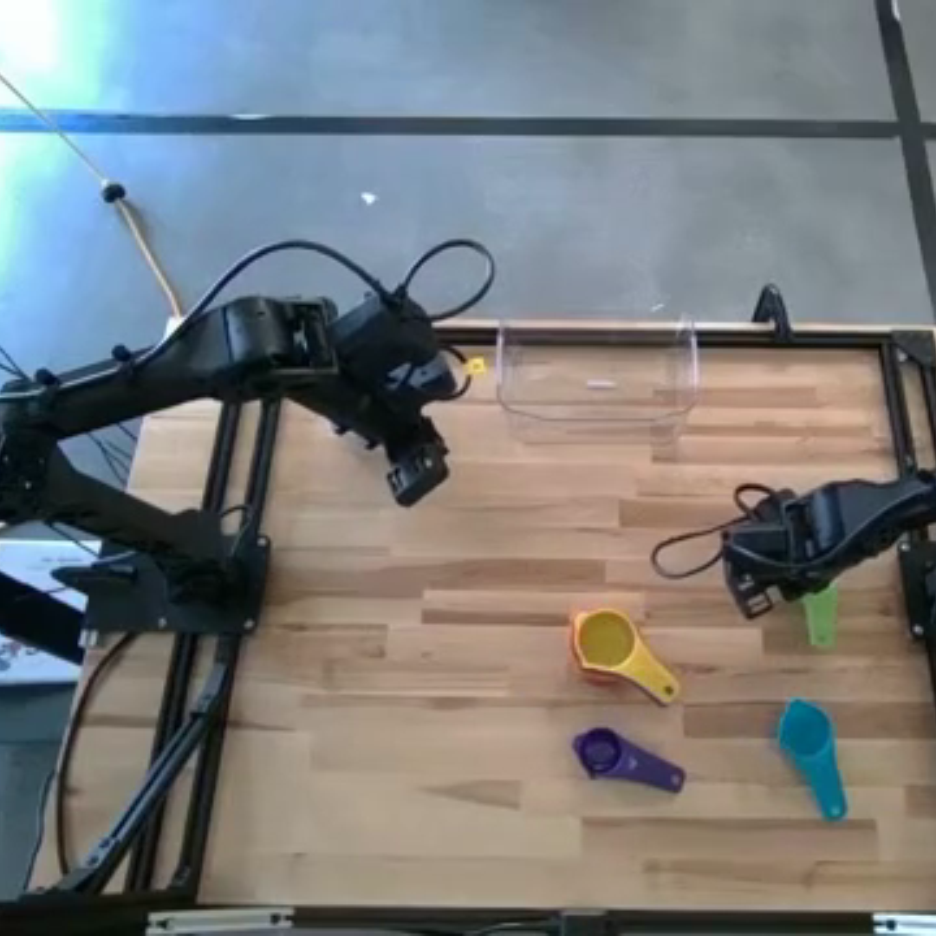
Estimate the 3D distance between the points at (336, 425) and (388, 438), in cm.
5.3
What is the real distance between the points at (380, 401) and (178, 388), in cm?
16.8
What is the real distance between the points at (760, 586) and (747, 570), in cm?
10.4
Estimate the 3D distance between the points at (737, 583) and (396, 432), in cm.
42.2
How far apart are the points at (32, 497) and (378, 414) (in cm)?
28.7
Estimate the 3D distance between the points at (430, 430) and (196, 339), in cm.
22.9
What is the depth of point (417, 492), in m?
0.754
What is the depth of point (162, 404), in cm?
65.7
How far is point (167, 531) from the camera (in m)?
0.869
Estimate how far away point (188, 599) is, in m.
0.954
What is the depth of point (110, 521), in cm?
79.1
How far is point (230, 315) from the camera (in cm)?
64.6
